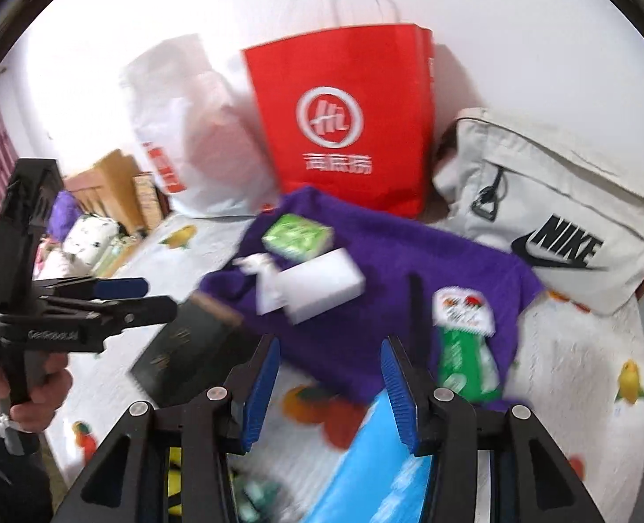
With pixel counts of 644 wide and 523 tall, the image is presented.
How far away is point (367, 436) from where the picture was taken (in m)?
0.153

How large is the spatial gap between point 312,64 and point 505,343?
1.199ft

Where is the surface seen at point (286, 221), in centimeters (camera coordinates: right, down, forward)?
(-4.8, -5.4, 35.7)

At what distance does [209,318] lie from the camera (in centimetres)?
23.7

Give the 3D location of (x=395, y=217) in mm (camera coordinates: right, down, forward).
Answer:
(94, -57, 336)

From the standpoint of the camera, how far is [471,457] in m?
0.046

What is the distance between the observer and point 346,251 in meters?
0.352

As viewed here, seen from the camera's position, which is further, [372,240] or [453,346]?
[372,240]

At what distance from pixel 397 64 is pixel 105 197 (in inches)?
45.60

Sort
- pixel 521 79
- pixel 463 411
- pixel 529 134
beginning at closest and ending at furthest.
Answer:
pixel 463 411 → pixel 529 134 → pixel 521 79

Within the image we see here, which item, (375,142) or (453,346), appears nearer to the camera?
(453,346)

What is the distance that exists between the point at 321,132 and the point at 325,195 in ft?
0.314

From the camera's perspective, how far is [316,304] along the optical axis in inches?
10.34

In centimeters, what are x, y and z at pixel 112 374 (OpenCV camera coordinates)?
(-29.5, 15.3, 26.9)

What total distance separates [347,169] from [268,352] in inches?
11.91

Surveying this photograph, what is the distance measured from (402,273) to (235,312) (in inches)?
7.60

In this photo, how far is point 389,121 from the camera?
27.8 cm

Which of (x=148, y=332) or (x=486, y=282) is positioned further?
(x=148, y=332)

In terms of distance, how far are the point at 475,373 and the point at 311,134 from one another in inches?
13.19

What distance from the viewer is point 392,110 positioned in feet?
0.875

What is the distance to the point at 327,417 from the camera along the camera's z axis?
0.217m

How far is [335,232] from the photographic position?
373 mm

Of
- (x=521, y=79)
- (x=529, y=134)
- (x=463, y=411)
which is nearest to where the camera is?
(x=463, y=411)
